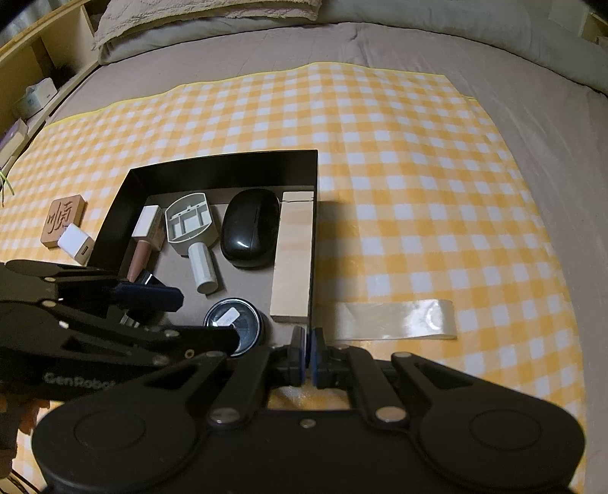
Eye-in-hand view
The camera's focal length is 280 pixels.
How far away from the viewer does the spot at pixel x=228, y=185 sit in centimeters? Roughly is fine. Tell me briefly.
About 27 cm from the camera.

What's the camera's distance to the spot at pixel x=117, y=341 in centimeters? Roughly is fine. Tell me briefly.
About 10 cm from the camera.

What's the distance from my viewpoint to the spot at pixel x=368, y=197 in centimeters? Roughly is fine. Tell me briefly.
29 cm.

